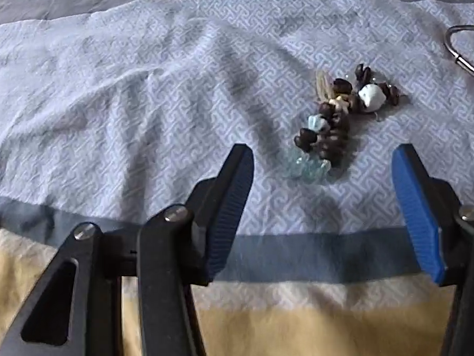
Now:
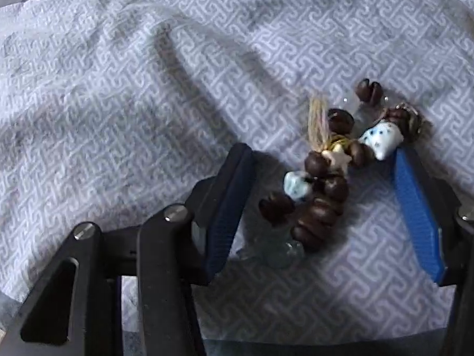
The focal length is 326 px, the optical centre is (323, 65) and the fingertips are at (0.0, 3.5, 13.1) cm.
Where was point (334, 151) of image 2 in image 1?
[337, 99]
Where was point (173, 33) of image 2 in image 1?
[228, 34]
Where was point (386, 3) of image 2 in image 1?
[375, 18]
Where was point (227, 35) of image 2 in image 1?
[265, 39]
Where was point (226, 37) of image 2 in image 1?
[264, 40]
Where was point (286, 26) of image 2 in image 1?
[306, 34]
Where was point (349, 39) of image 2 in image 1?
[349, 43]
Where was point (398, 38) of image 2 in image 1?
[383, 41]
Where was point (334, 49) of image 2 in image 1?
[338, 48]
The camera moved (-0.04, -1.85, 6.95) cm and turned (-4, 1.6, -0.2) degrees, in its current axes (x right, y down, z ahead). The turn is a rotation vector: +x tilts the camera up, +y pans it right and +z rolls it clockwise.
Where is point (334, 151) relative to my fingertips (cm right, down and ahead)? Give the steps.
Match in image 1: (337, 99)
Lens distortion: small
Without the rotation = (337, 99) rotated by (4, -1.6, 0.2) degrees = (328, 76)
Parallax in y = 76 - 151 = -75 px
Pixels from centre = 76 - 65 = 11 px
Depth = (focal length * move down - pixels from centre * move ahead) / parallax = (326 * (-1.85) - 11 * 6.95) / (-75) = (-603.1 - 76.45) / (-75) = -679.55 / (-75) = 9.1 cm
Right of the camera = (x - centre x) * depth / focal length = (334 - 323) * 9.1 / 326 = 0.3 cm
Down from the camera = (y - centre y) * depth / focal length = (151 - 65) * 9.1 / 326 = 2.4 cm
Offset = (right, down, depth) - fingertips = (0.3, 2.4, 9.1) - (0.0, 3.5, 13.1) = (0.3, -1.1, -4.0) cm
Is that point where the fingertips would close? no
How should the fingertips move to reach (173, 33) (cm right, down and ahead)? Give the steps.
Match in image 1: (228, 34)
Lens distortion: too large to triangulate
Estimated depth ≈ 13.7 cm
Right of the camera ≈ -6.8 cm
Down from the camera ≈ -1.5 cm
Offset = (right, down, depth) - fingertips = (-6.8, -1.5, 13.7) - (0.0, 3.5, 13.1) = (-6.8, -5.0, 0.6) cm
Is that point where the fingertips would close? no
